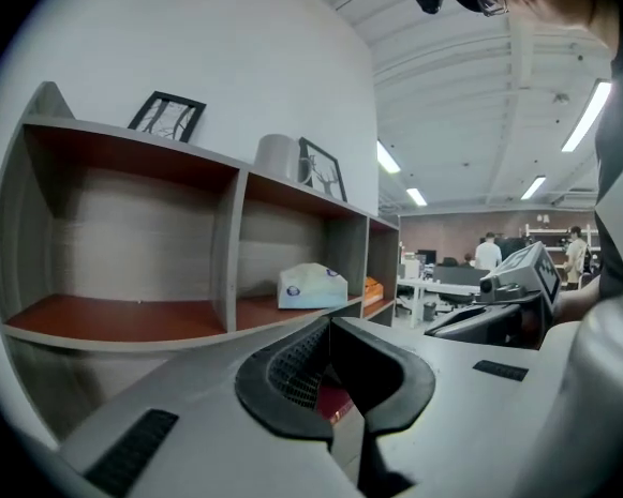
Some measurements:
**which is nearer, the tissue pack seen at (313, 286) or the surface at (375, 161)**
That's the tissue pack seen at (313, 286).

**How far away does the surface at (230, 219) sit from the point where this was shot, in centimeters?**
I'd say 18.8 cm.

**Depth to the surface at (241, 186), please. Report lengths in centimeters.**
I'd say 18.5 cm.

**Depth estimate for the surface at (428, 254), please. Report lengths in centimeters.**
It's about 377.6 cm away.

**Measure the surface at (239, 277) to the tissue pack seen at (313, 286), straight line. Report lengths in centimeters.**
Close to 15.3 cm.

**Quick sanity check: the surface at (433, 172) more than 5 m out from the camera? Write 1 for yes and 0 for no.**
0

